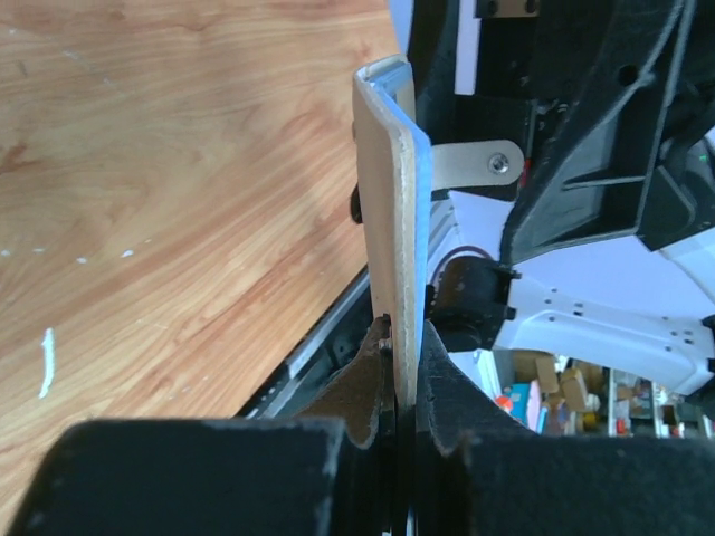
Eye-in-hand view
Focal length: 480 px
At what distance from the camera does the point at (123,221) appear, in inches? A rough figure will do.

The point at (123,221) sits about 12 in away.

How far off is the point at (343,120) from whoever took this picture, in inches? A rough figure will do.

20 in or so.

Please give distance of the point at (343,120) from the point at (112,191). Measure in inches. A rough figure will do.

They're about 11 in apart.

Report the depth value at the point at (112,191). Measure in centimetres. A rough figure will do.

Roughly 29 cm.

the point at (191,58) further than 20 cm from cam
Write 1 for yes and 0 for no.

1

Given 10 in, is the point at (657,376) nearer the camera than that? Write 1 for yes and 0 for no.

0

